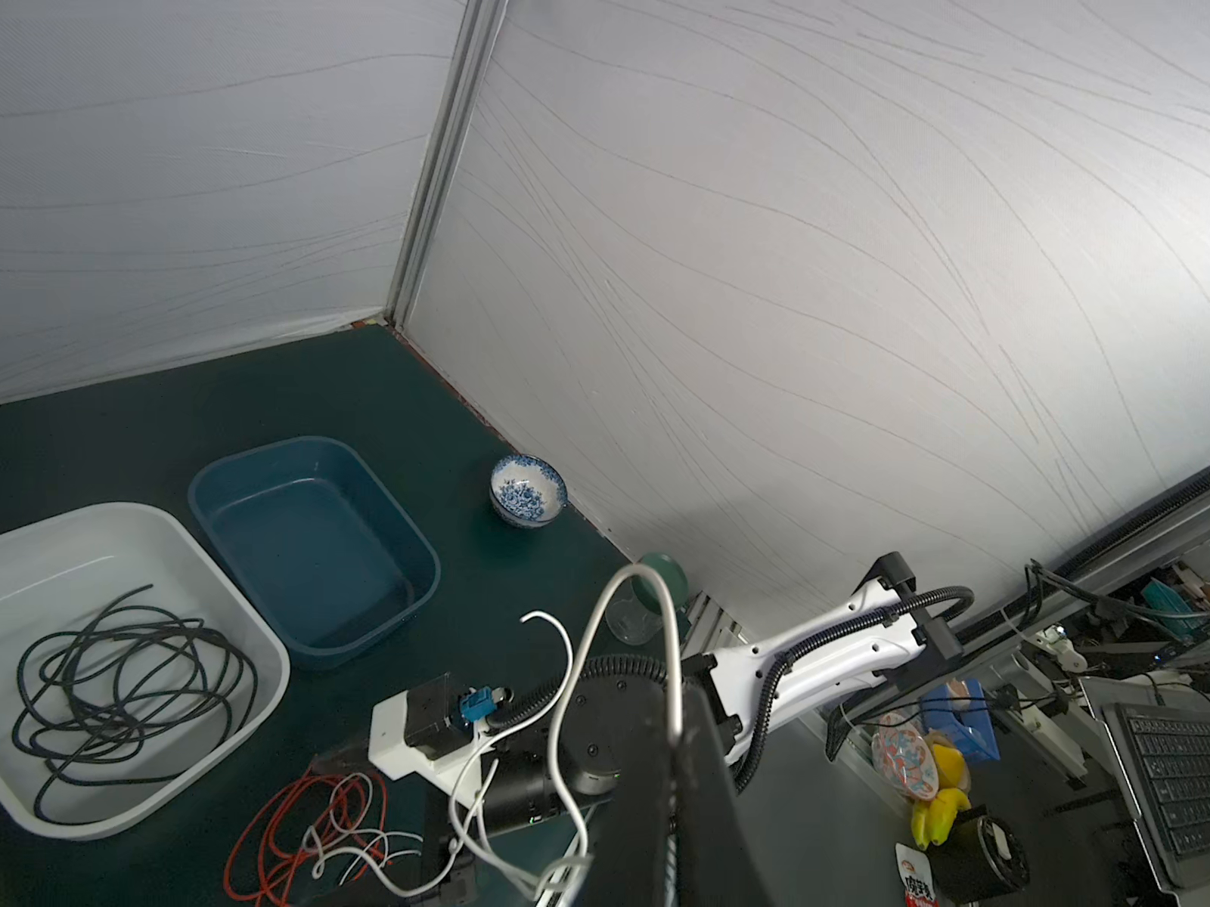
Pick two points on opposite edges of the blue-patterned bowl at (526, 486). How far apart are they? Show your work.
True size ≈ 11.1 cm
Edge pixels: (490, 491), (566, 491)
Apparent size = 566 - 490 = 76 px
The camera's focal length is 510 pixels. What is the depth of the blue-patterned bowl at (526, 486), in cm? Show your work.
Depth = focal length * true size / apparent size = 510 * 11.1 / 76 = 74.5 cm
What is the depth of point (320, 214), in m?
0.694
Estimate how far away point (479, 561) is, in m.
0.692
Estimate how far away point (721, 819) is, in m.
0.067
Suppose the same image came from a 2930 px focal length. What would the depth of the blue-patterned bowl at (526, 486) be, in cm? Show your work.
Depth = focal length * true size / apparent size = 2930 * 11.1 / 76 = 427.9 cm
